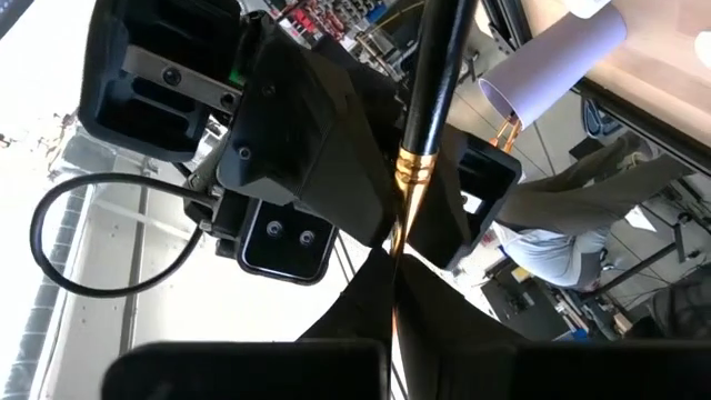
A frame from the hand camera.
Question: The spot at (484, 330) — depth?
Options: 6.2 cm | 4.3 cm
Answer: 6.2 cm

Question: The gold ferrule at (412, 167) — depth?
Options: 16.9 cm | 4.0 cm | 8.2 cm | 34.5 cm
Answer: 8.2 cm

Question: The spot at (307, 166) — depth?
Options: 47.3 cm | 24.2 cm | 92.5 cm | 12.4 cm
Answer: 12.4 cm

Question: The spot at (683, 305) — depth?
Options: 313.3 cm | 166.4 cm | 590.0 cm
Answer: 166.4 cm

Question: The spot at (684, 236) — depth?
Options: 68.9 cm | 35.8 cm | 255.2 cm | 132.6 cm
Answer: 255.2 cm

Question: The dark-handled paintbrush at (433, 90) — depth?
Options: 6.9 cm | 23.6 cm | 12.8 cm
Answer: 6.9 cm

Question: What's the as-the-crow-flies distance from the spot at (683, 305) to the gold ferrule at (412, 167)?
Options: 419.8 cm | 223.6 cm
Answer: 223.6 cm

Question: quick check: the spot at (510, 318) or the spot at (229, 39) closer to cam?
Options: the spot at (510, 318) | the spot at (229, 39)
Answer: the spot at (229, 39)

